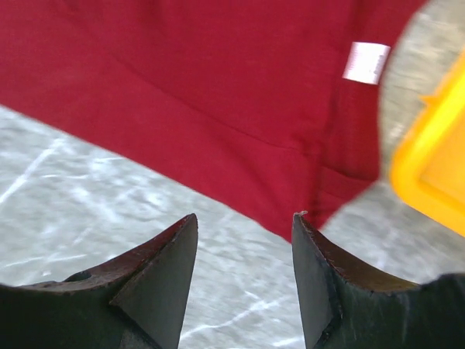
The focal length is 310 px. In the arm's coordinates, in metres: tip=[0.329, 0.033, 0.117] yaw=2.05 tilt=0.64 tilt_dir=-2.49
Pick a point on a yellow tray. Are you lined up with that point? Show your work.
Yellow tray: at (443, 172)
Going straight down, the gripper lands at: (265, 176)
Offset right in the image ≈ 0.137 m
Offset up in the image ≈ 0.006 m
Image right, in the arm's axes = (cos(yaw), sin(yaw)) = (cos(2.05), sin(2.05)) = (-0.461, 0.887)
Image up, in the arm's axes = (-sin(yaw), cos(yaw)) = (-0.887, -0.461)
Move = offset right · image right + offset up · image up = 0.137 · (-0.461, 0.887) + 0.006 · (-0.887, -0.461) = (-0.068, 0.119) m
Target = tip + move = (0.329, 0.033) + (-0.068, 0.119) = (0.261, 0.152) m
Distance to move = √((-0.068)² + 0.119²) = 0.137 m
Lined up (within 0.02 m)? 0.137 ≥ 0.02, so no
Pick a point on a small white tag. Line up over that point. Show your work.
Small white tag: at (367, 56)
Going straight down, the gripper lands at: (265, 176)
Offset right in the image ≈ 0.073 m
Offset up in the image ≈ 0.091 m
Image right, in the arm's axes = (cos(yaw), sin(yaw)) = (cos(2.05), sin(2.05)) = (-0.461, 0.887)
Image up, in the arm's axes = (-sin(yaw), cos(yaw)) = (-0.887, -0.461)
Move = offset right · image right + offset up · image up = 0.073 · (-0.461, 0.887) + 0.091 · (-0.887, -0.461) = (-0.114, 0.023) m
Target = tip + move = (0.329, 0.033) + (-0.114, 0.023) = (0.215, 0.056) m
Distance to move = √((-0.114)² + 0.023²) = 0.116 m
Lined up to begin with (within 0.02 m)? 0.116 ≥ 0.02, so no
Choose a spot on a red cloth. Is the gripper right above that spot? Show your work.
Red cloth: at (225, 95)
Going straight down, the gripper lands at: (265, 176)
Offset right in the image ≈ -0.032 m
Offset up in the image ≈ 0.065 m
Image right, in the arm's axes = (cos(yaw), sin(yaw)) = (cos(2.05), sin(2.05)) = (-0.461, 0.887)
Image up, in the arm's axes = (-sin(yaw), cos(yaw)) = (-0.887, -0.461)
Move = offset right · image right + offset up · image up = -0.032 · (-0.461, 0.887) + 0.065 · (-0.887, -0.461) = (-0.043, -0.058) m
Target = tip + move = (0.329, 0.033) + (-0.043, -0.058) = (0.286, -0.025) m
Distance to move = √((-0.043)² + (-0.058)²) = 0.072 m
Lined up (within 0.02 m)? 0.072 ≥ 0.02, so no
